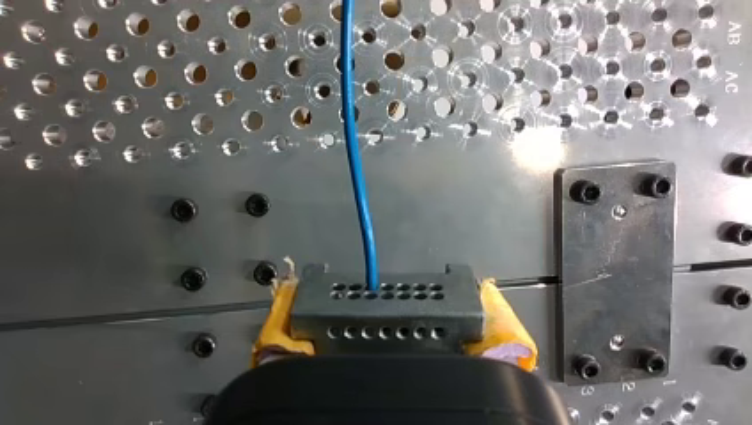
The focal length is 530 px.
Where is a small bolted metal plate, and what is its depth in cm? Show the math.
Position in the image: (614, 224)
Edges: (616, 165), (616, 381)
Size in the image = 381 - 165 = 216 px
Actual size: about 9.9 cm
Distance = focal length * actual size / size in the image = 530 * 9.9 / 216 = 24.3 cm
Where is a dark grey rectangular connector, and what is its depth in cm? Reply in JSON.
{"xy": [419, 316], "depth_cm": 11.1}
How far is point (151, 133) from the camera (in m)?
0.219
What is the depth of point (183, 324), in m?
0.236
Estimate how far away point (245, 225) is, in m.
0.228
